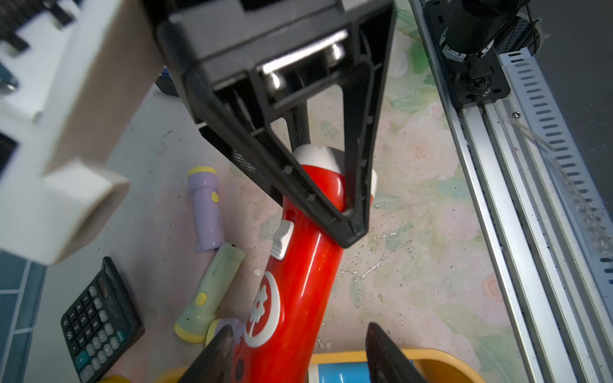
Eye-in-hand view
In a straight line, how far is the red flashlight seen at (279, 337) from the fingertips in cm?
1.0 cm

